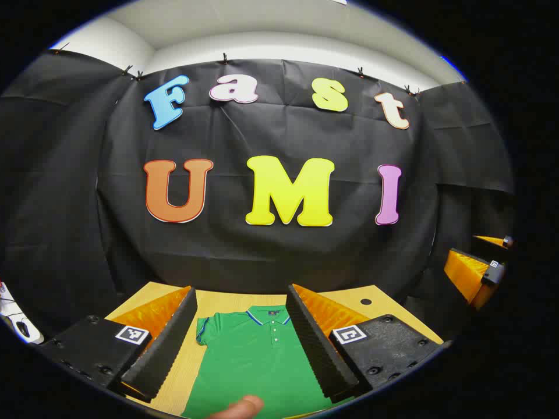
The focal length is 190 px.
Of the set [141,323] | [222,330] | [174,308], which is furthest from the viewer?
[222,330]

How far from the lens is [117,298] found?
55.1cm

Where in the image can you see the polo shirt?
[253,361]

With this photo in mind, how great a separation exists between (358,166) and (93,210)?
118.8cm

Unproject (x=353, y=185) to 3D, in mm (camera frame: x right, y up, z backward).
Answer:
(314, 112, -740)

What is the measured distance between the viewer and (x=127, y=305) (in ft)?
1.339

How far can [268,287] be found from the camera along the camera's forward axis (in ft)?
2.314

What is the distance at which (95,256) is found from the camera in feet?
1.584

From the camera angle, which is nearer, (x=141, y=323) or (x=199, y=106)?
(x=141, y=323)

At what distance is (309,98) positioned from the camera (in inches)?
28.78

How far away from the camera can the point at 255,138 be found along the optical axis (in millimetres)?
688

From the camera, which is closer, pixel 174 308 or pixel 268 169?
pixel 174 308

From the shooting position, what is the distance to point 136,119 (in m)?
0.582

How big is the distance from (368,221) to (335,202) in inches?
7.49

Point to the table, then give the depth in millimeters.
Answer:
(219,303), 584 millimeters

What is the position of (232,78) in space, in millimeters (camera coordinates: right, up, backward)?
(-185, 722, -668)

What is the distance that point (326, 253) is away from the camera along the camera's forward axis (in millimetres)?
725

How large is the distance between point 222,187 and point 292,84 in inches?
26.86

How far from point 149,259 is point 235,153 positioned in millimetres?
621
